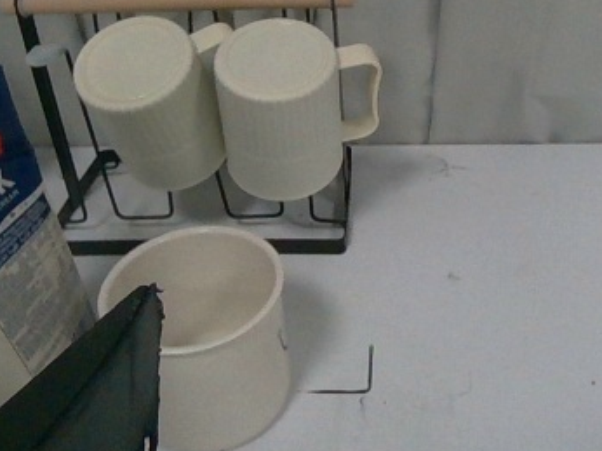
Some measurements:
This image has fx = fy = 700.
In the approach direction, what's the distance between the fingertips and the cup located at (216, 277)? -> 23.4 cm forward.
Does reaching the white mug located at (140, 74) mean moving the hand left or right? -> Should be left.
Which way is the cup located at (216, 277) from the gripper, left or right? -> The cup located at (216, 277)? left.
distance camera the white mug located at (140, 74) -> It's roughly 41.9 cm from the lens.
